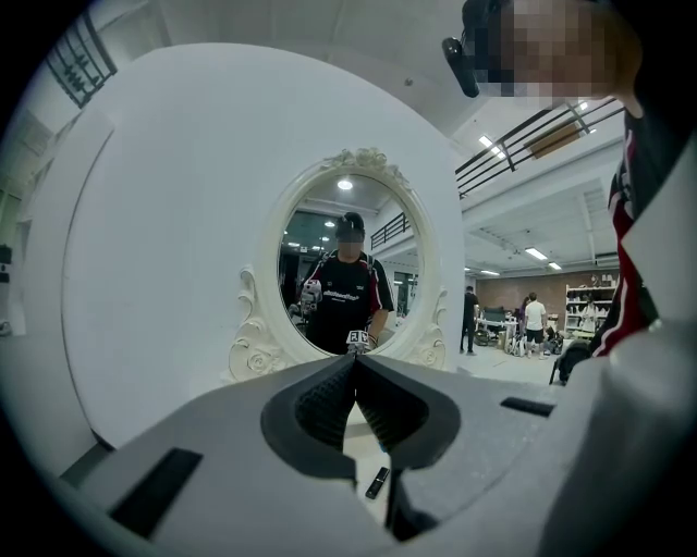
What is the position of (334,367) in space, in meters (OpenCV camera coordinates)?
(-0.009, 0.054, 0.090)

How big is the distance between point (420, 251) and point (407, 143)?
46.5 cm

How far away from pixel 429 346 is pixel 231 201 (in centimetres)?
72.8

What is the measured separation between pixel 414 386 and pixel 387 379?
1.5cm

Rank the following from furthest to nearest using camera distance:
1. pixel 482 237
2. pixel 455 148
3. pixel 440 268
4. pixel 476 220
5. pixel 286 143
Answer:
pixel 455 148, pixel 482 237, pixel 476 220, pixel 440 268, pixel 286 143

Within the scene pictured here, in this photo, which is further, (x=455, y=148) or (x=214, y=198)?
(x=455, y=148)

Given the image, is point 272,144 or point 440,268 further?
point 440,268

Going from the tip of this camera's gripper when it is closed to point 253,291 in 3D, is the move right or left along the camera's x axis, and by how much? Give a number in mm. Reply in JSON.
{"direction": "left", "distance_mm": 242}

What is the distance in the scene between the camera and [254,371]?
1.122 ft

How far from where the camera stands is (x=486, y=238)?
2.79 metres

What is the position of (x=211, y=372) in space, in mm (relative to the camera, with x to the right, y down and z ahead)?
(-368, 257, 322)

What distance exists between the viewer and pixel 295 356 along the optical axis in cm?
37.4

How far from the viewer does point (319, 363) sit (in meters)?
0.09

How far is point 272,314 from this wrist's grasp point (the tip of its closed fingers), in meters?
0.33

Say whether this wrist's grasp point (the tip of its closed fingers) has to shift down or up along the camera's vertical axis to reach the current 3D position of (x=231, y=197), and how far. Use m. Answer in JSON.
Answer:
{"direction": "up", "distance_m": 0.263}

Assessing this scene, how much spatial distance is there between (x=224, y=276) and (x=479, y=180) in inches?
144.73

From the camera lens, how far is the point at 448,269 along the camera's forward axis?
0.55 meters

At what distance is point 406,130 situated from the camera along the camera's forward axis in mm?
557

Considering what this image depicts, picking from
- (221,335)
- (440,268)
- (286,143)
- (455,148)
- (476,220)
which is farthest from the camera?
(455,148)

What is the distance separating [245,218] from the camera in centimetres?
36.6

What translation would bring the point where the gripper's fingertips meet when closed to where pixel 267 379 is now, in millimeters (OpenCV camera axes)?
(-51, 1, -37)

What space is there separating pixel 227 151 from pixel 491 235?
4.28 metres

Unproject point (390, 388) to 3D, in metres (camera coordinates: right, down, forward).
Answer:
(0.020, 0.057, 0.072)

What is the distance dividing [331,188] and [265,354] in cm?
49.9

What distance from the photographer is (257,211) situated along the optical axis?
375mm

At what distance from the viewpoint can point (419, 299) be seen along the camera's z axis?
1.661 ft

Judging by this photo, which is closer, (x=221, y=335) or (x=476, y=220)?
(x=221, y=335)
